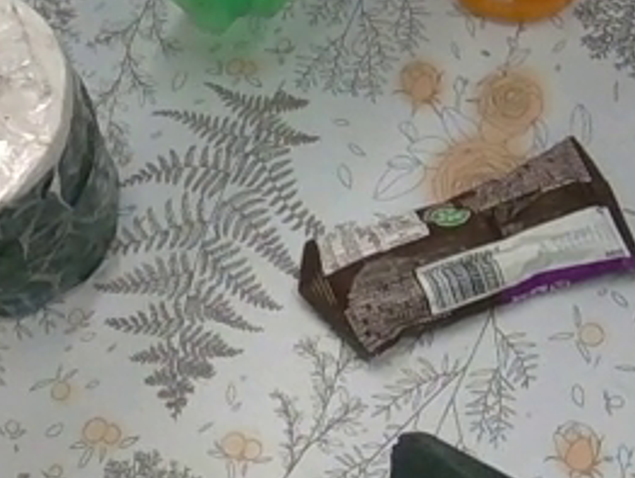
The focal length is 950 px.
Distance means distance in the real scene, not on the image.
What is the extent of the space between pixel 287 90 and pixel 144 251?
3.91 inches

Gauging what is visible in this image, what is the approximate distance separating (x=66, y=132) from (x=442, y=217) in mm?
159

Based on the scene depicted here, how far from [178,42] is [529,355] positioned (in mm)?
215

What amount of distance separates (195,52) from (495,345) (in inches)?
7.59

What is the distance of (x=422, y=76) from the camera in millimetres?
452

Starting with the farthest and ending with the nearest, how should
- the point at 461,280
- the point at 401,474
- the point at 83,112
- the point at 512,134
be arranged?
the point at 512,134, the point at 461,280, the point at 83,112, the point at 401,474

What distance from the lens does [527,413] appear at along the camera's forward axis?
396 mm

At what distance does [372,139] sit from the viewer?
441 mm

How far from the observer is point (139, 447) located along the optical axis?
0.39 metres

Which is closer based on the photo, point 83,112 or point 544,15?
point 83,112

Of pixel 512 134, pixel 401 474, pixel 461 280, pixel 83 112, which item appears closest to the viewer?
pixel 401 474

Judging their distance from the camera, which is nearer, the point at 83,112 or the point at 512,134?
the point at 83,112

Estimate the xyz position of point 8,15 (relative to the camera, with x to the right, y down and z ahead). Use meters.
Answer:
(-0.115, -0.084, 0.349)

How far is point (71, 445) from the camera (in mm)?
391

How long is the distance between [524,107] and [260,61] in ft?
0.39

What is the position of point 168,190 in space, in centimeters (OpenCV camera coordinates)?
(-6.8, -2.2, 43.4)

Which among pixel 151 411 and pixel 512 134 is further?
pixel 512 134

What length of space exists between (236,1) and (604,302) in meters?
0.19

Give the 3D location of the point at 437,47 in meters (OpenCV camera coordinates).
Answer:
(0.051, -0.085, 0.458)

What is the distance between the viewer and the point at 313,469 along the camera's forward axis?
38.8 centimetres

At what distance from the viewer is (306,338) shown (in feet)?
1.34

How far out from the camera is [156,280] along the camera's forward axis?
0.42 m

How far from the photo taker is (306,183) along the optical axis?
17.10 inches
